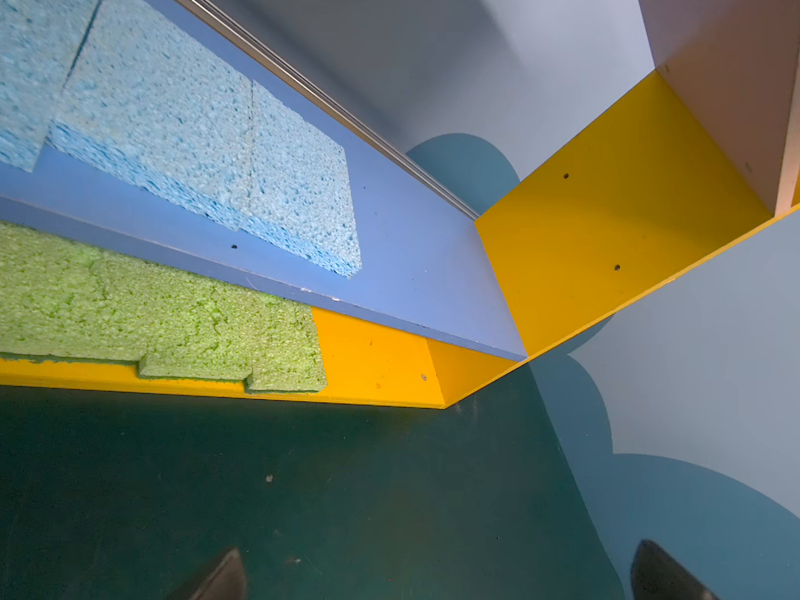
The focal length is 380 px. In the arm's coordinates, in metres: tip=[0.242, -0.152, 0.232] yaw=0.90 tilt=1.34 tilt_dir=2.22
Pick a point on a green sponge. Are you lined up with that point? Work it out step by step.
Green sponge: pixel (78, 301)
Where the gripper would land if it went straight down: below the image
Offset right in the image: about -0.110 m
Offset up in the image: about 0.149 m
Image right, in the arm's axes = (cos(yaw), sin(yaw)) = (cos(0.90), sin(0.90)) = (0.622, 0.783)
Image up, in the arm's axes = (-sin(yaw), cos(yaw)) = (-0.783, 0.622)
Move = offset right * image right + offset up * image up = -0.110 * (0.622, 0.783) + 0.149 * (-0.783, 0.622) = (-0.185, 0.007) m
New position = tip + move = (0.242, -0.152) + (-0.185, 0.007) = (0.057, -0.145) m
Distance to move = sqrt((-0.185)^2 + 0.007^2) = 0.185 m
Lined up (within 0.02 m)? 0.185 >= 0.02, so no
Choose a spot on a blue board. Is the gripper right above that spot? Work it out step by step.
Blue board: pixel (425, 286)
Where the gripper would land if it went straight down: below the image
Offset right in the image: about 0.073 m
Offset up in the image: about 0.230 m
Image right, in the arm's axes = (cos(yaw), sin(yaw)) = (cos(0.90), sin(0.90)) = (0.622, 0.783)
Image up, in the arm's axes = (-sin(yaw), cos(yaw)) = (-0.783, 0.622)
Move = offset right * image right + offset up * image up = 0.073 * (0.622, 0.783) + 0.230 * (-0.783, 0.622) = (-0.135, 0.200) m
New position = tip + move = (0.242, -0.152) + (-0.135, 0.200) = (0.107, 0.048) m
Distance to move = sqrt((-0.135)^2 + 0.200^2) = 0.241 m
Lined up (within 0.02 m)? 0.241 >= 0.02, so no
